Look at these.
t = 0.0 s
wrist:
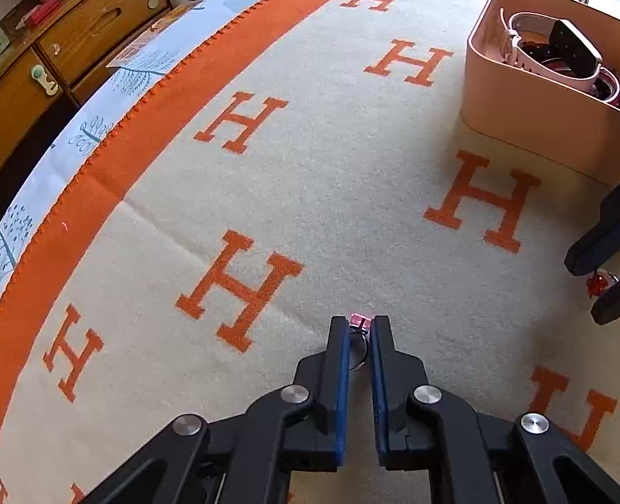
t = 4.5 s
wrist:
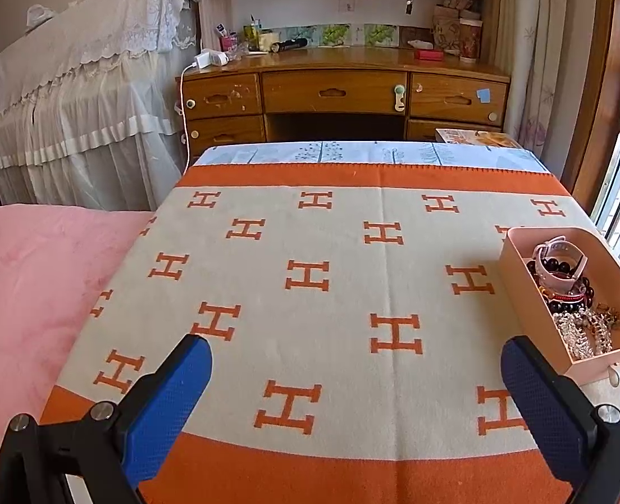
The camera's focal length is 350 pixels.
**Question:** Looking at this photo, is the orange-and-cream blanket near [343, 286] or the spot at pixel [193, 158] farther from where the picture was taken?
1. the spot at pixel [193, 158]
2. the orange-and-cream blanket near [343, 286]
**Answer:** 1.

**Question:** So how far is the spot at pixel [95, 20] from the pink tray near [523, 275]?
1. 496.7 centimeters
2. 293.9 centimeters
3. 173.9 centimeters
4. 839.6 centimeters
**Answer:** 3.

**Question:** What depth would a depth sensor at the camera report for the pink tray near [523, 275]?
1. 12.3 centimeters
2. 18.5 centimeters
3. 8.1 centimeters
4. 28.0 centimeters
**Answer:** 4.

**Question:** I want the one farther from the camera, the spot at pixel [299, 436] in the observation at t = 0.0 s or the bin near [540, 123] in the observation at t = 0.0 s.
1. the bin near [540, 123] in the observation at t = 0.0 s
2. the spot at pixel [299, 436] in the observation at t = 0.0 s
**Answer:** 1.

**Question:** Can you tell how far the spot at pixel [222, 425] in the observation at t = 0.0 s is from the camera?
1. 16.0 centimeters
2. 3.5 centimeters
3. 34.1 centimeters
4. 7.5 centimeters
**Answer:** 4.

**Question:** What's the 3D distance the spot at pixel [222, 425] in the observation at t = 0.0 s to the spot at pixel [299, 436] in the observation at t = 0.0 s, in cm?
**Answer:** 1.9 centimeters

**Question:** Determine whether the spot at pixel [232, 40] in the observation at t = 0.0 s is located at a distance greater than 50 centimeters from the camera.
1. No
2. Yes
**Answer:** 1.

